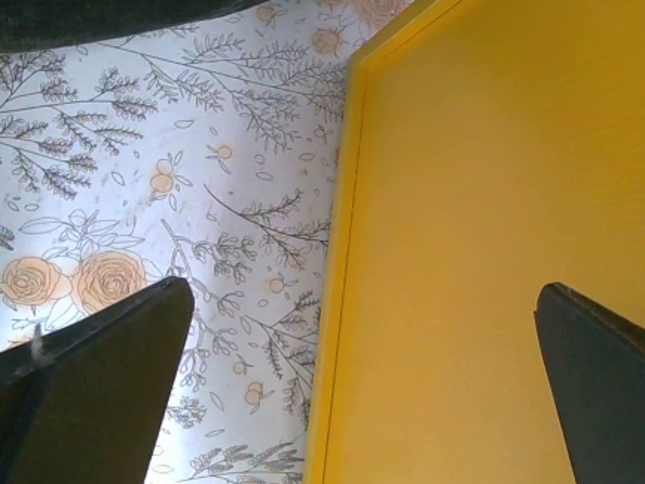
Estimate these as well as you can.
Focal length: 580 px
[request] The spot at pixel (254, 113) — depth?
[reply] 370 mm
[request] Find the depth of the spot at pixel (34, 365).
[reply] 92 mm
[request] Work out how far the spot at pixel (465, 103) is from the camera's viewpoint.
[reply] 255 mm
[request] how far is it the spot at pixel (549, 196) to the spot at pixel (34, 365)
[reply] 162 mm
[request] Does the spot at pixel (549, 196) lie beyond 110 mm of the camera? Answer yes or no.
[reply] yes
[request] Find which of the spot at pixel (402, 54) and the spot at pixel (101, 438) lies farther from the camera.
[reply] the spot at pixel (402, 54)
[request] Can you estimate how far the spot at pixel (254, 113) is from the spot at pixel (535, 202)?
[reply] 218 mm
